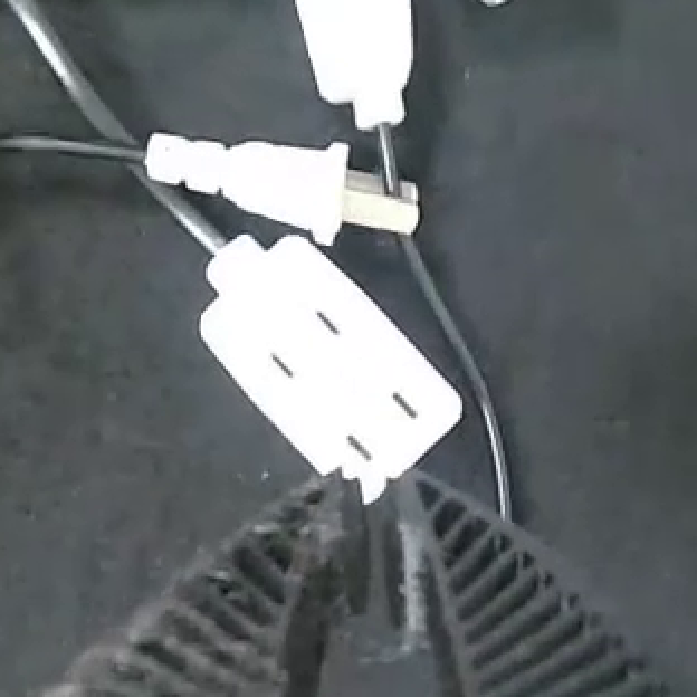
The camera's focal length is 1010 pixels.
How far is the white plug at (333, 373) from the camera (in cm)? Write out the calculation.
Actual span ≈ 5.8 cm
Edge pixels: (220, 250), (414, 461)
Span in pixels = √((414 − 220)² + (461 − 250)²) = 287 px
Depth = focal length × actual span / span in pixels = 1010 × 5.8 / 287 = 20.4 cm
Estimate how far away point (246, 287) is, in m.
0.199
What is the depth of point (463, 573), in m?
0.111
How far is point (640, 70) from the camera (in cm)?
22.0
